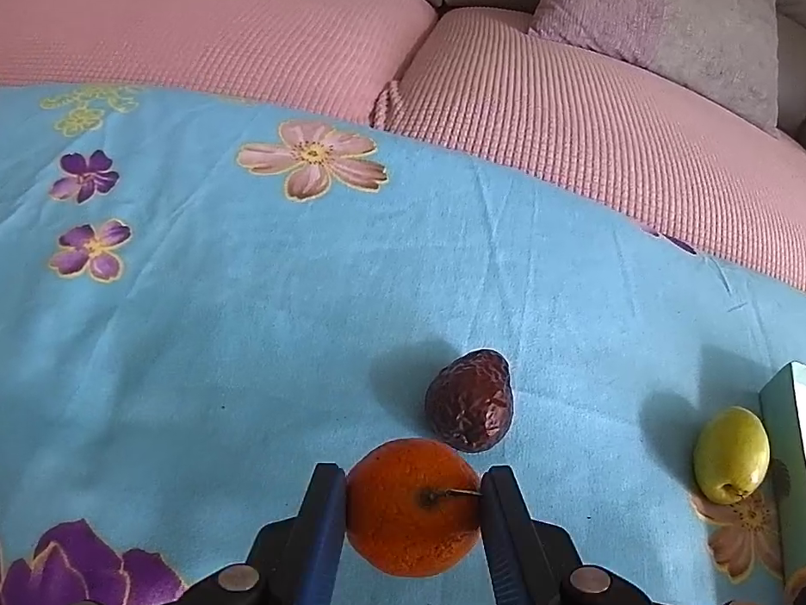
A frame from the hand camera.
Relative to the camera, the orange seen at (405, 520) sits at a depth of 4 in.
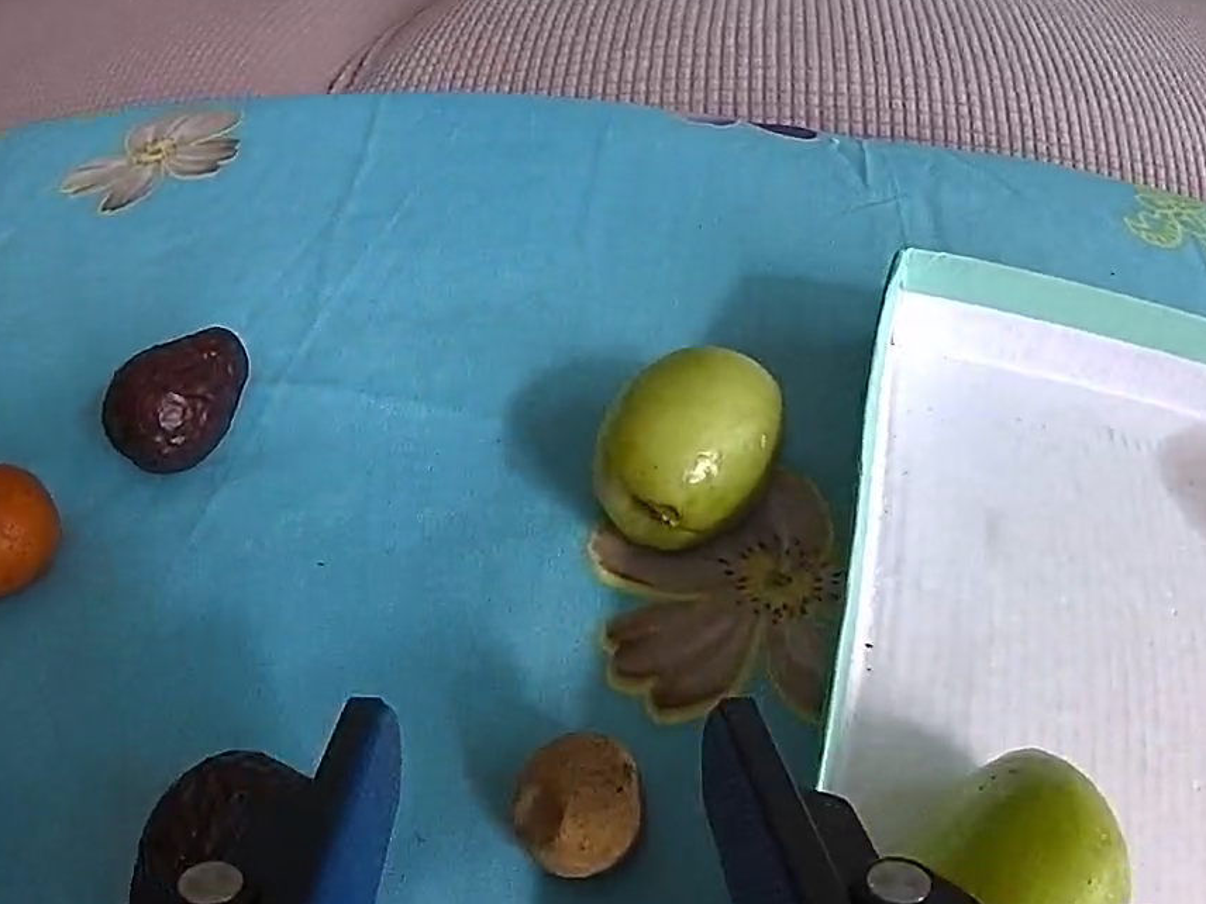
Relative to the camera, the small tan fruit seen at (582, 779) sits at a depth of 5 in.
